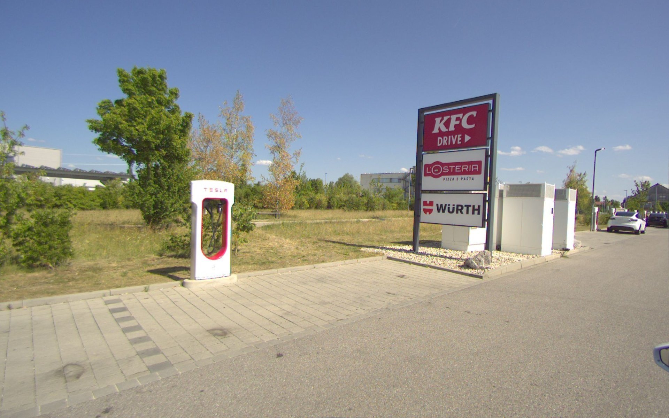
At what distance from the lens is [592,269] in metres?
9.11

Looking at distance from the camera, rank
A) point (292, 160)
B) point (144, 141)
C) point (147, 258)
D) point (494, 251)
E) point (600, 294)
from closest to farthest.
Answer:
point (600, 294), point (147, 258), point (144, 141), point (494, 251), point (292, 160)

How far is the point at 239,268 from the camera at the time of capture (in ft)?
24.4

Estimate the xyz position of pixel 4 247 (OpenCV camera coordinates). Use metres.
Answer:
(-7.03, 0.73, 7.26)

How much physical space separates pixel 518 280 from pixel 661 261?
21.6ft

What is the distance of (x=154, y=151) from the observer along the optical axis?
10.8m

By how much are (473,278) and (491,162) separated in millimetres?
3228

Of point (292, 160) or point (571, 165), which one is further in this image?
point (571, 165)

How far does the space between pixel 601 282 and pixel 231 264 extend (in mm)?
8066

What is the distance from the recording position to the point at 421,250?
10593 mm

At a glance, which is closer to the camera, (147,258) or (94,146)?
(147,258)

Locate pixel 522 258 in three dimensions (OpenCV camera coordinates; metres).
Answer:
(5.28, 1.30, 9.79)

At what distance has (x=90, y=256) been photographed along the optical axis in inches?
298

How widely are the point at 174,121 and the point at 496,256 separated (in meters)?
10.3

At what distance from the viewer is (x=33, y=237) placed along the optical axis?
20.5 ft

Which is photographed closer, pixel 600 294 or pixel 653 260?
pixel 600 294

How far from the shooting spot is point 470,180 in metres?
9.38

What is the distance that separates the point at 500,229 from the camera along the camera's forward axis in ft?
38.6

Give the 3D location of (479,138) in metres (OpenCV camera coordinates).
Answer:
(3.84, -1.89, 9.23)

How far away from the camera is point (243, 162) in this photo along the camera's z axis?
88.1 feet

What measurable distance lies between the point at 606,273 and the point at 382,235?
7.95m

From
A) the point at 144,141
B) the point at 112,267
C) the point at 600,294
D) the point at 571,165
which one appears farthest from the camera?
the point at 571,165

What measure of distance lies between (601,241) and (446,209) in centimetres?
1265
